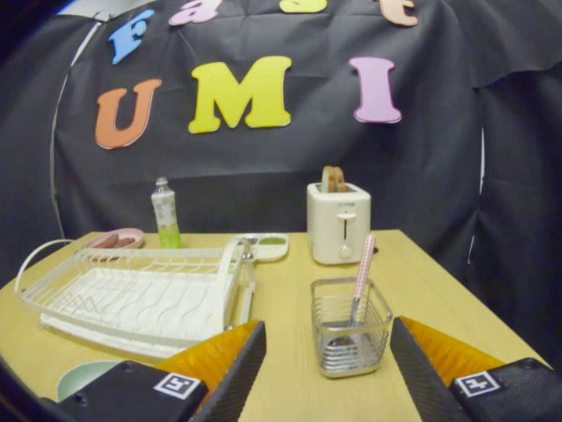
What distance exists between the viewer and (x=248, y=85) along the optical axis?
74.3 centimetres

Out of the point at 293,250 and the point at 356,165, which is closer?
the point at 293,250

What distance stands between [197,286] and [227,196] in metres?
0.45

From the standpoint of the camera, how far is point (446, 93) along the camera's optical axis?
2.225 ft

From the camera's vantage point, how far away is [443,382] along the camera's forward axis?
0.188 feet

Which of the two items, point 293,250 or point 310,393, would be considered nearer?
point 310,393

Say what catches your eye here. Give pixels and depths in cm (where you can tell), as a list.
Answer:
- dish rack (135, 300): 37.0 cm
- small clear wire basket (350, 325)
- pale green plate (85, 377)
- cream toaster (337, 221): 49.6 cm
- pink dish (115, 239): 69.0 cm
- small tray (266, 245): 63.4 cm

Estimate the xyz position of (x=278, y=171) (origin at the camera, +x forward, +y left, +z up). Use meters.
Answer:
(0.793, 0.010, 0.143)

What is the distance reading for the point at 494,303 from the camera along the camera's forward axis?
602 millimetres

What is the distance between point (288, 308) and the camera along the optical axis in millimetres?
378

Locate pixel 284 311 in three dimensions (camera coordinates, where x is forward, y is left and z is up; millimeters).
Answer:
(368, 1, -180)

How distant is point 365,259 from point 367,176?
1.854 feet

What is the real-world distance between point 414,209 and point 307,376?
738 mm

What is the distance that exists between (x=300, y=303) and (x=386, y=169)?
58.9 cm

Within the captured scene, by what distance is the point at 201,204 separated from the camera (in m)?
0.83

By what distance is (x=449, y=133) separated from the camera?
710 millimetres

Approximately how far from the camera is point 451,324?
0.893 feet

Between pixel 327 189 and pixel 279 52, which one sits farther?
pixel 279 52
